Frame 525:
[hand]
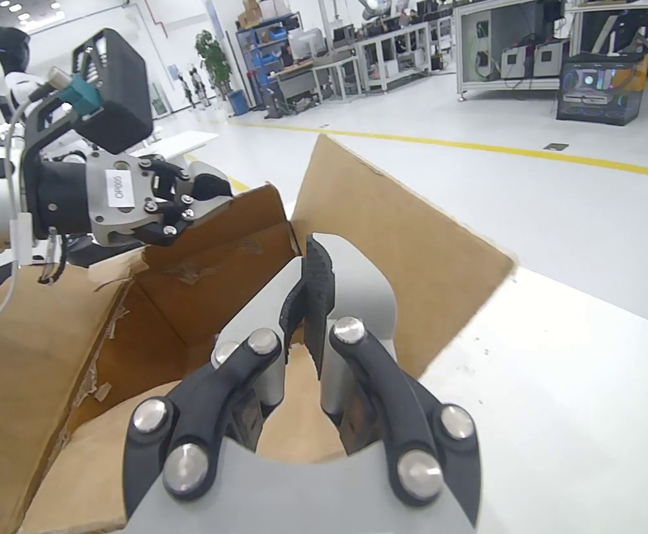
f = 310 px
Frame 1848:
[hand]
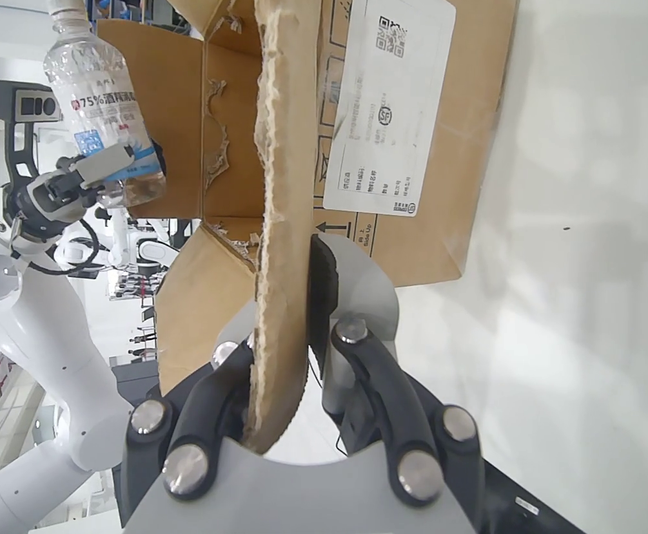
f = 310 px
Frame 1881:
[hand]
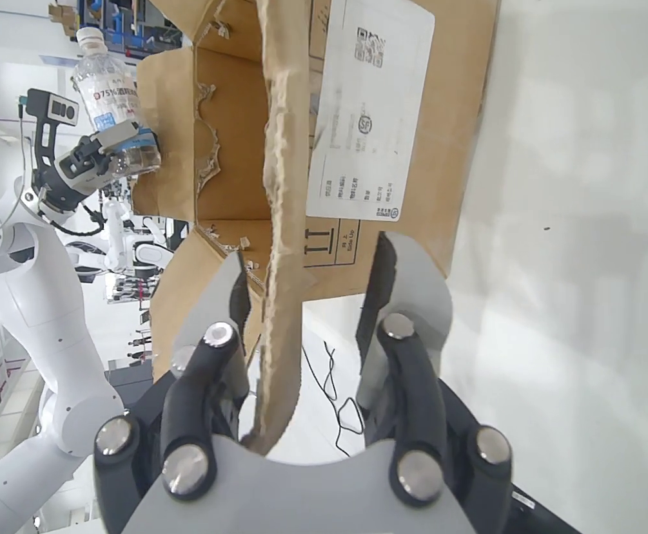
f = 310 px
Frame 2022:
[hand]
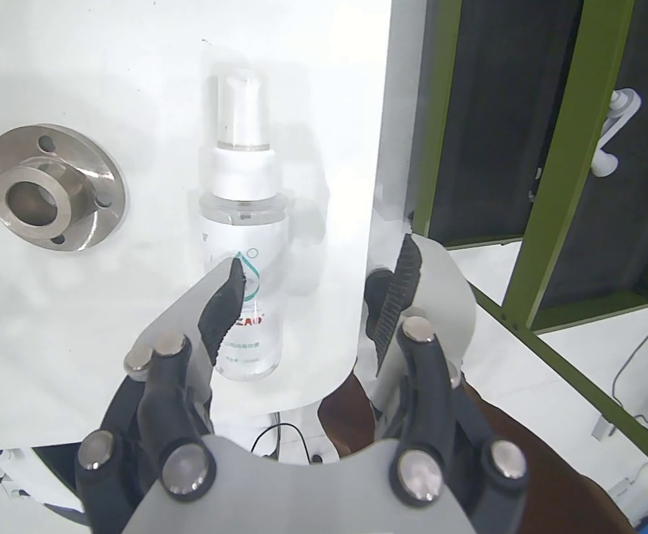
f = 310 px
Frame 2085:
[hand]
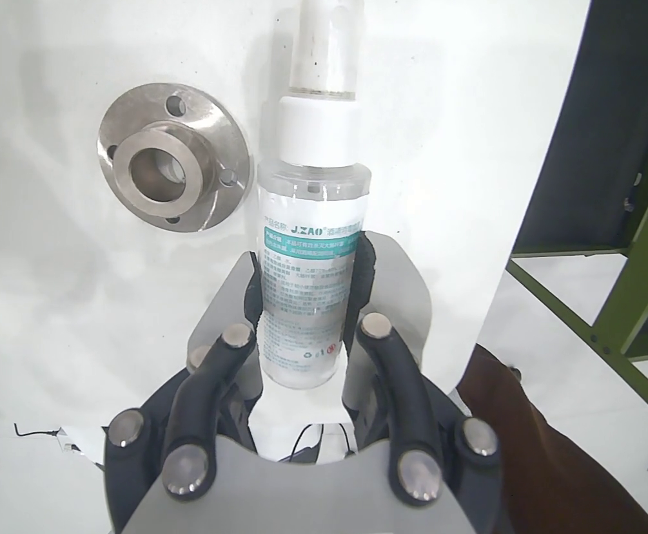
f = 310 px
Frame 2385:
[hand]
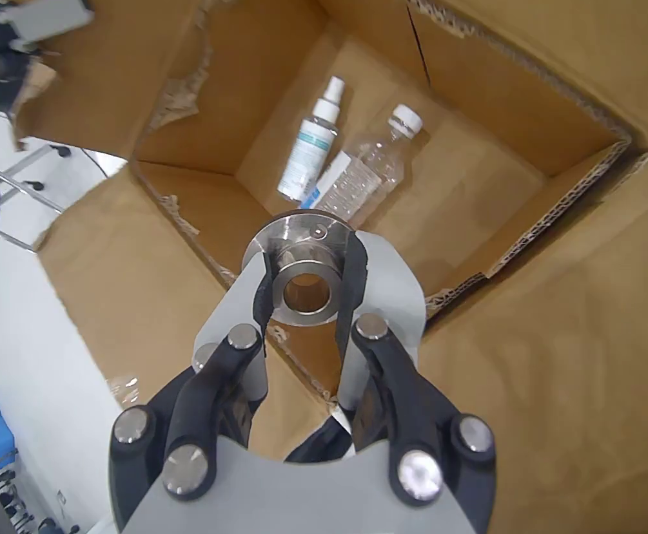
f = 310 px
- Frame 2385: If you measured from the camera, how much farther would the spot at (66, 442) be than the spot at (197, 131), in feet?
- About 5 ft
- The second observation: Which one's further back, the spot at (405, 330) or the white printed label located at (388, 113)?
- The spot at (405, 330)
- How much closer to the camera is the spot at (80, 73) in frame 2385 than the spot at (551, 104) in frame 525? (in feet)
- 8 ft
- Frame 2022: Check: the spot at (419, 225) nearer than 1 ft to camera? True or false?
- False
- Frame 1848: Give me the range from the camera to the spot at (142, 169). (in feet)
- About 1 ft
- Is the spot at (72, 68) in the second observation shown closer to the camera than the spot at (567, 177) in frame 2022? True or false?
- True
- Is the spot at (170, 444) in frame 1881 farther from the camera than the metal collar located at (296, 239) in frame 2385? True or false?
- False
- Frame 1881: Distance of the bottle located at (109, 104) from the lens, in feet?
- About 1 ft
